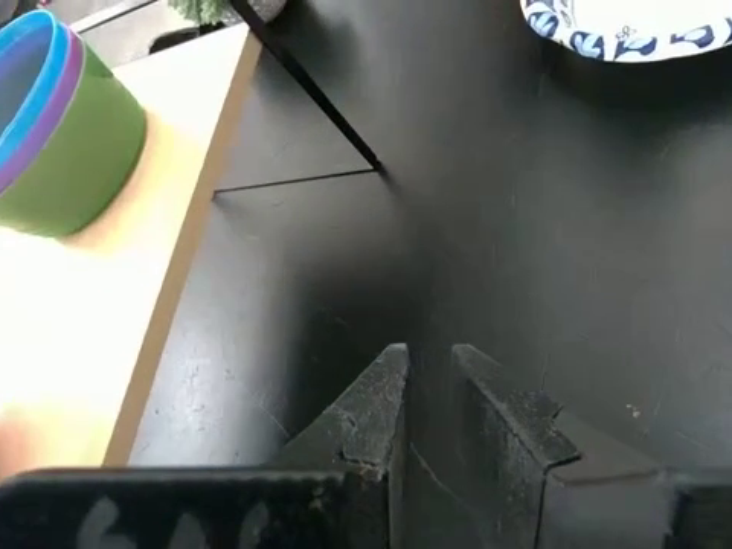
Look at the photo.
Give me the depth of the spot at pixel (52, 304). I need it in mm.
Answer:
276 millimetres
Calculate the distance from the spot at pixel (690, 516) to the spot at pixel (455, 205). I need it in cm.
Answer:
32.3 centimetres
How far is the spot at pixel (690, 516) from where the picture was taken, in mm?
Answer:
35 millimetres
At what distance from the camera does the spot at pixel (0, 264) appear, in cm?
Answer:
32.2 centimetres
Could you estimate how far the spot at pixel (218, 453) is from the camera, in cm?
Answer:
36.6 centimetres
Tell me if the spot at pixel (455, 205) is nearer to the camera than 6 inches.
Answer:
no
